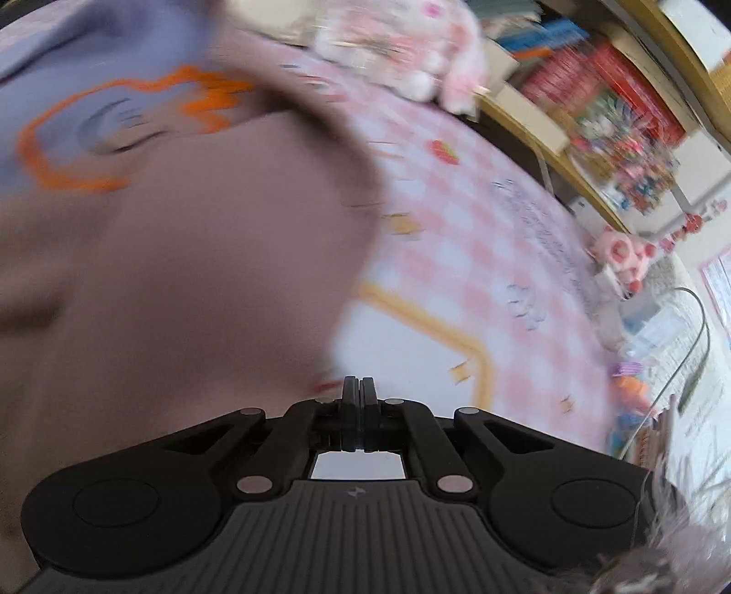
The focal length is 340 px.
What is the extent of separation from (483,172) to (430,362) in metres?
0.248

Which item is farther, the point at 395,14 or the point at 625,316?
the point at 625,316

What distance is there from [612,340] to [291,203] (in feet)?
1.150

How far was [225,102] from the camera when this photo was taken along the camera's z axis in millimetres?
219

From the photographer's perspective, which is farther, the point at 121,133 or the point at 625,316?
the point at 625,316

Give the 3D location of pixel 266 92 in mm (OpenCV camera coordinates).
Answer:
(-71, -174, 234)

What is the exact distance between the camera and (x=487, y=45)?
31.6 cm

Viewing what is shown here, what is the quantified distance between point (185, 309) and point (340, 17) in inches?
13.90

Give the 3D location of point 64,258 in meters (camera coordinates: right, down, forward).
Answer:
(-0.147, -0.023, 0.126)

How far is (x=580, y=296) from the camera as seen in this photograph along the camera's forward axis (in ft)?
1.047

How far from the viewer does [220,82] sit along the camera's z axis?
228 mm

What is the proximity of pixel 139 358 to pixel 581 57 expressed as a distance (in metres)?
0.569

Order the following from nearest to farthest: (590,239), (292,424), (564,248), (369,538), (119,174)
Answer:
1. (369,538)
2. (292,424)
3. (119,174)
4. (564,248)
5. (590,239)

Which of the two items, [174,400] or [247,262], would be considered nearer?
[174,400]

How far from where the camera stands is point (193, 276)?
152 millimetres

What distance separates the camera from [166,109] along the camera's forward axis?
0.194 metres

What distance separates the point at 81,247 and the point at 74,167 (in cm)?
6.6

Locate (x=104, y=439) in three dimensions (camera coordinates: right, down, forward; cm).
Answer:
(-10.4, 5.6, 10.6)

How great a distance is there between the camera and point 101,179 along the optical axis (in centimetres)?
15.2

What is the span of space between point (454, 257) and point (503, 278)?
53mm

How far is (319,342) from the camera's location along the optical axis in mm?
174

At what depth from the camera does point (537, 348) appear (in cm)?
24.7

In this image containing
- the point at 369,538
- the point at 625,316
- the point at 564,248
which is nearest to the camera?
the point at 369,538
